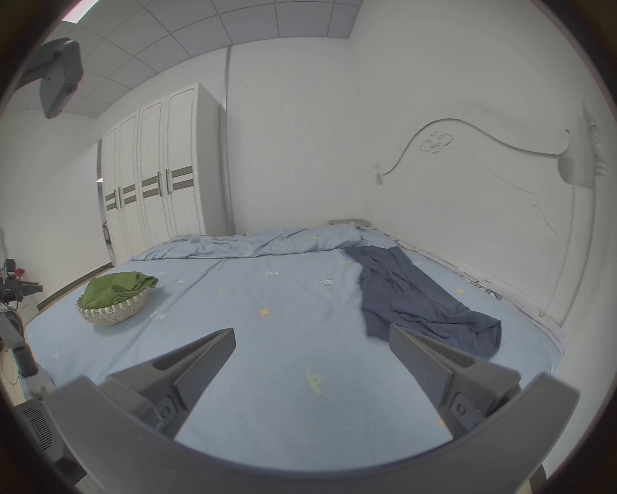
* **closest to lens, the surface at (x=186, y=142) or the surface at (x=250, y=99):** the surface at (x=186, y=142)
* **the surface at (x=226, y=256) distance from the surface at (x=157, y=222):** 1.2 m
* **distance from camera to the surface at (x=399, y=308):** 0.4 m
